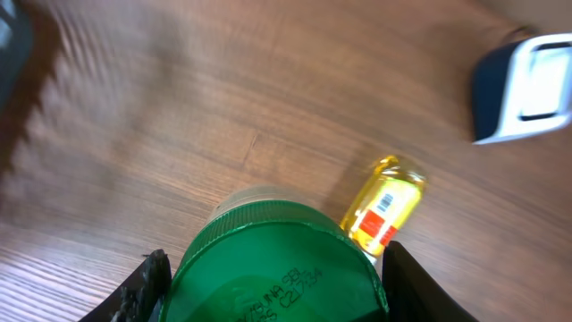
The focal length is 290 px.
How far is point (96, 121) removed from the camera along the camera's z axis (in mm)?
328

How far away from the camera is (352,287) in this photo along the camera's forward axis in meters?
0.07

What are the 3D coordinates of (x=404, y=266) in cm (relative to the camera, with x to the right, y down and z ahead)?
(2.9, 2.6, 7.2)

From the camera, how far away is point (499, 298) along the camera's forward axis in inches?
16.02

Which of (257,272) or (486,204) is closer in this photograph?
(257,272)

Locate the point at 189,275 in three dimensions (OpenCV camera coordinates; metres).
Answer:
(-0.024, 0.028, 0.072)

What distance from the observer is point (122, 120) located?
333 mm

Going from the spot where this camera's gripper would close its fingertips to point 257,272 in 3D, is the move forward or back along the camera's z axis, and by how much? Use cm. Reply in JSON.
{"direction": "back", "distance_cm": 2.1}

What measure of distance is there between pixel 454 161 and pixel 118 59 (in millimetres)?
447

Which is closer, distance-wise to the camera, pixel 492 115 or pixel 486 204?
pixel 492 115

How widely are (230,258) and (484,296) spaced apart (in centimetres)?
47.0

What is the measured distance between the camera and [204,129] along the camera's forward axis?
1.139 feet

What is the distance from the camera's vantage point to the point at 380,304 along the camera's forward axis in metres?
0.06

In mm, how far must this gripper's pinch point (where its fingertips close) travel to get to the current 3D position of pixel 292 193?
267

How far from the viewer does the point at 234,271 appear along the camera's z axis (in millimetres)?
74

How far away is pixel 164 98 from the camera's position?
34.0 cm

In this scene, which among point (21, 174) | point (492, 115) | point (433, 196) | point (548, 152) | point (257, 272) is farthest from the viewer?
point (548, 152)

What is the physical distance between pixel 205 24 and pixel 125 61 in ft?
0.34

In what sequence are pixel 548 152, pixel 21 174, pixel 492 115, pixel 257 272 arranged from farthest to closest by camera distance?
pixel 548 152
pixel 492 115
pixel 21 174
pixel 257 272

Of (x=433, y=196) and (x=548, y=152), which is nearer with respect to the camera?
(x=433, y=196)

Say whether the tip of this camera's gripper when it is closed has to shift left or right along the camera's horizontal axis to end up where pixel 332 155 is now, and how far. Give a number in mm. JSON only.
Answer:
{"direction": "right", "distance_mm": 59}

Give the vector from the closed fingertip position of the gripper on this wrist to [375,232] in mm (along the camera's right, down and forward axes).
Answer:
(104, 48, 239)

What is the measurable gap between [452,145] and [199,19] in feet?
1.21

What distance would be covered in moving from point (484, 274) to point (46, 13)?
0.64 metres

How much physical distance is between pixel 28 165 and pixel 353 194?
0.38 m

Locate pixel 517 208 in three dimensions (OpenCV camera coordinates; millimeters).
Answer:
(333, 68, 414)

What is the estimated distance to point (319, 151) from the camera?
1.210 ft
